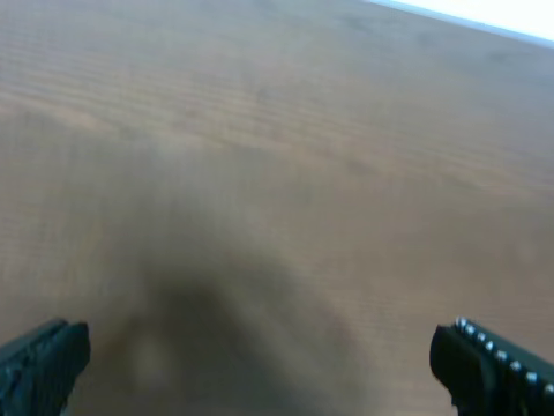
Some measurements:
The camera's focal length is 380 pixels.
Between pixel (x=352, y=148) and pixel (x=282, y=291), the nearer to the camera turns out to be pixel (x=282, y=291).
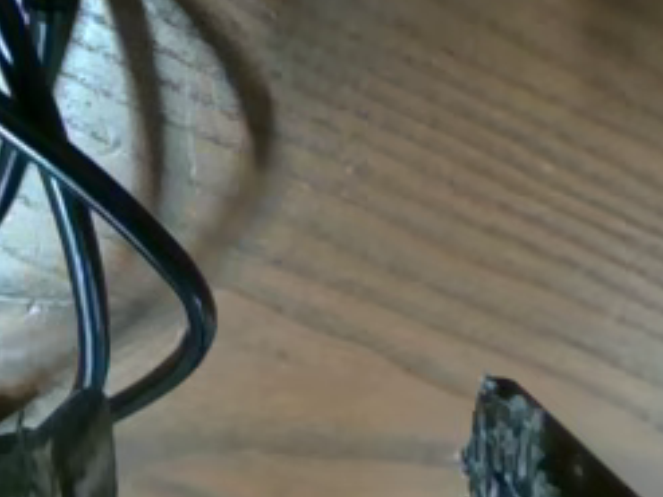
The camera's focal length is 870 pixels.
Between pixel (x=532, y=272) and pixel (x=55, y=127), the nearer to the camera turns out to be pixel (x=55, y=127).
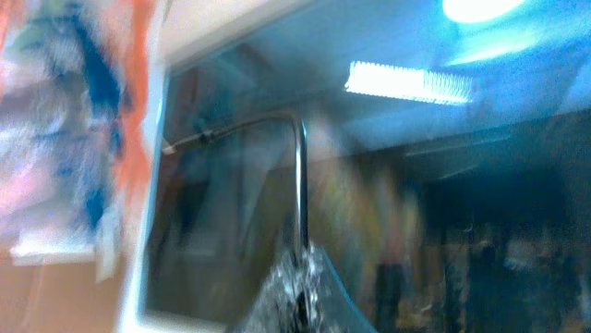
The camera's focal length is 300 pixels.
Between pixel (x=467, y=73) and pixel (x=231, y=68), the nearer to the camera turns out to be pixel (x=467, y=73).
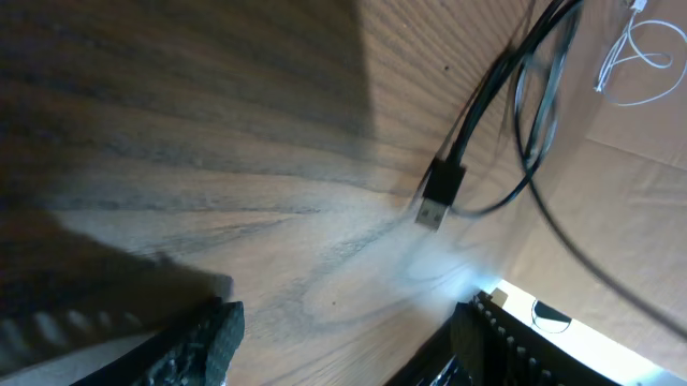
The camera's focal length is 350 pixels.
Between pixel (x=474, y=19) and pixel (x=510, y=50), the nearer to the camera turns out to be pixel (x=474, y=19).
